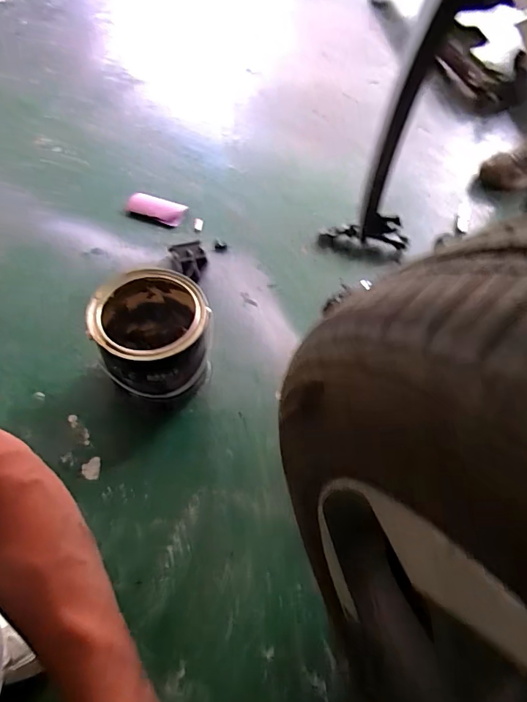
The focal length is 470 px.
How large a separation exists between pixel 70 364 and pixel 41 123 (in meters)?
0.687

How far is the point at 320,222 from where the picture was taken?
0.993m

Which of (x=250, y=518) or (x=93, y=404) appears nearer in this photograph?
(x=250, y=518)

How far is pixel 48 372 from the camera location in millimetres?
746

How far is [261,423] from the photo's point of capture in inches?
29.69

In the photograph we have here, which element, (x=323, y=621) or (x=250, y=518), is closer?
(x=323, y=621)

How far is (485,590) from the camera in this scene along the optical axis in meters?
0.172

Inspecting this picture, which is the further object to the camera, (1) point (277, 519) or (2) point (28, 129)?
(2) point (28, 129)

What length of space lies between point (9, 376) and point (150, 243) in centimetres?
36.9

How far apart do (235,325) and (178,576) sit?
42.1cm

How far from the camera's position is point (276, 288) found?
0.895 meters

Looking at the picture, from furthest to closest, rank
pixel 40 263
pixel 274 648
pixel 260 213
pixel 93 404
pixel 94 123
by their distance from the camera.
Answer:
pixel 94 123 > pixel 260 213 > pixel 40 263 > pixel 93 404 > pixel 274 648

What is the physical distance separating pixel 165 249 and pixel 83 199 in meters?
0.233

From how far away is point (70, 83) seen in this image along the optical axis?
122.5cm

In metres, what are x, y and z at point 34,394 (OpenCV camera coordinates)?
(-0.355, 0.068, 0.724)

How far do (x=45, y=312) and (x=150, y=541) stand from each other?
43.6cm

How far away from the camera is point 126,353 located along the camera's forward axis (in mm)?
605

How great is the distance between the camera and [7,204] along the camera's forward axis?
969 mm

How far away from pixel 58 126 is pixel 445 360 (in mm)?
1208

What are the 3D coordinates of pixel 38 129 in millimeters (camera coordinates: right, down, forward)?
(-526, -518, 1091)

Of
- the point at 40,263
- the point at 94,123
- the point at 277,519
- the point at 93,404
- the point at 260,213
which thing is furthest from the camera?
the point at 94,123

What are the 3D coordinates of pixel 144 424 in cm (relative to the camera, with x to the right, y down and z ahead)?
(-18.3, 11.3, 72.0)

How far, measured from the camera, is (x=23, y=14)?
4.443 ft
